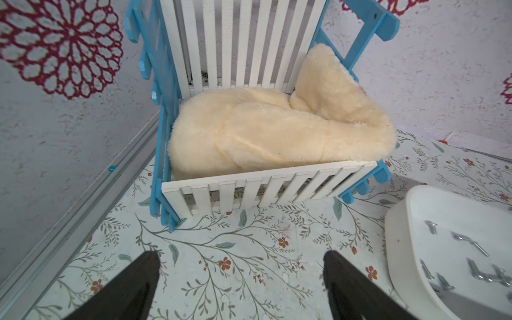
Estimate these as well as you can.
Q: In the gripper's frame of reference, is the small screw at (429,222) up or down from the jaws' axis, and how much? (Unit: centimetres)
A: down 12.3 cm
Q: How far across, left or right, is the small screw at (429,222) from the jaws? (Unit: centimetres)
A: right 29.2 cm
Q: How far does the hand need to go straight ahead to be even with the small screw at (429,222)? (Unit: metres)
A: 0.146 m
